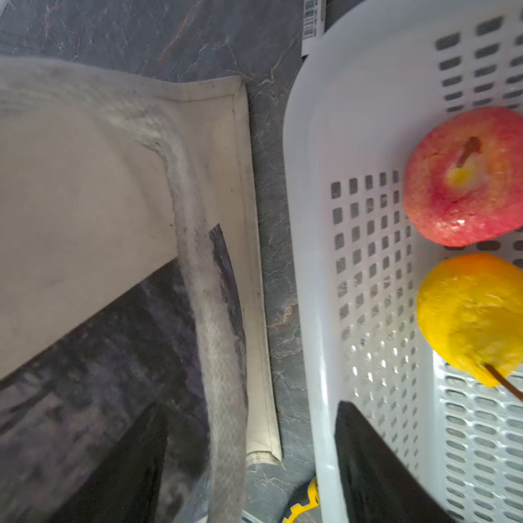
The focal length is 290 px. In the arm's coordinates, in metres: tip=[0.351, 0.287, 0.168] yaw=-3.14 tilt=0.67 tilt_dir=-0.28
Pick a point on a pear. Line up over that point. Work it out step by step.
Pear: pixel (483, 312)
Spot straight below the gripper: (311, 344)
Error right in the picture ~ 0.060 m
Error up in the picture ~ 0.013 m
Picture right, in the arm's axes = (cos(yaw), sin(yaw)) = (cos(-3.14), sin(-3.14)) = (-1.000, -0.002)
Picture up, in the arm's axes = (-sin(yaw), cos(yaw)) = (0.002, -1.000)
Move = error right * picture right + error up * picture up = 0.060 * (-1.000, -0.002) + 0.013 * (0.002, -1.000) = (-0.060, -0.013) m
New position = tip + move = (0.351, 0.287) + (-0.060, -0.013) = (0.291, 0.274) m
Length of the move = sqrt((-0.060)**2 + (-0.013)**2) = 0.061 m
Lined up before moving (within 0.02 m)? 0.061 >= 0.02, so no
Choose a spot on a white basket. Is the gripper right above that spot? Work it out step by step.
White basket: pixel (317, 227)
Spot straight below the gripper: (311, 344)
Error right in the picture ~ -0.003 m
Error up in the picture ~ 0.050 m
Picture right, in the arm's axes = (cos(yaw), sin(yaw)) = (cos(-3.14), sin(-3.14)) = (-1.000, -0.002)
Picture up, in the arm's axes = (-sin(yaw), cos(yaw)) = (0.002, -1.000)
Move = error right * picture right + error up * picture up = -0.003 * (-1.000, -0.002) + 0.050 * (0.002, -1.000) = (0.003, -0.050) m
New position = tip + move = (0.351, 0.287) + (0.003, -0.050) = (0.354, 0.237) m
Length of the move = sqrt(0.003**2 + (-0.050)**2) = 0.050 m
Lined up (within 0.02 m)? 0.050 >= 0.02, so no
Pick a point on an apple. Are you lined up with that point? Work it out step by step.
Apple: pixel (475, 177)
Spot straight below the gripper: (311, 344)
Error right in the picture ~ 0.046 m
Error up in the picture ~ 0.068 m
Picture right, in the arm's axes = (cos(yaw), sin(yaw)) = (cos(-3.14), sin(-3.14)) = (-1.000, -0.002)
Picture up, in the arm's axes = (-sin(yaw), cos(yaw)) = (0.002, -1.000)
Move = error right * picture right + error up * picture up = 0.046 * (-1.000, -0.002) + 0.068 * (0.002, -1.000) = (-0.046, -0.068) m
New position = tip + move = (0.351, 0.287) + (-0.046, -0.068) = (0.305, 0.219) m
Length of the move = sqrt((-0.046)**2 + (-0.068)**2) = 0.082 m
Lined up (within 0.02 m)? 0.082 >= 0.02, so no
